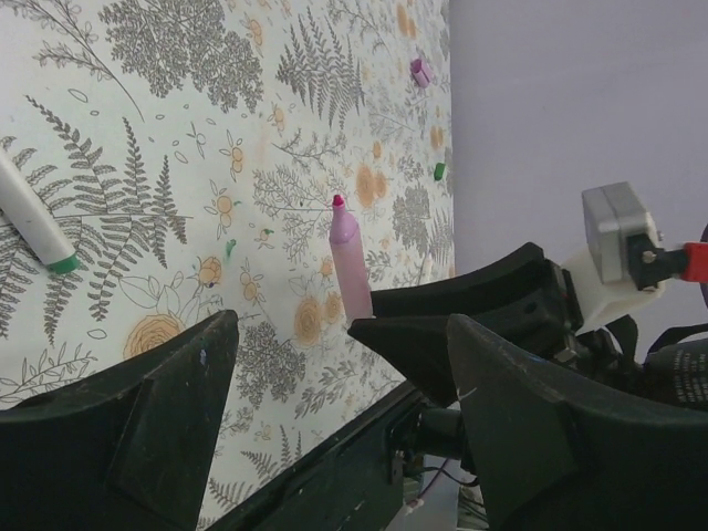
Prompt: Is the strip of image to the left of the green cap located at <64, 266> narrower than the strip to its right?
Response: Yes

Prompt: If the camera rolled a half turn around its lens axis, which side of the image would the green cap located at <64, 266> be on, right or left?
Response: Right

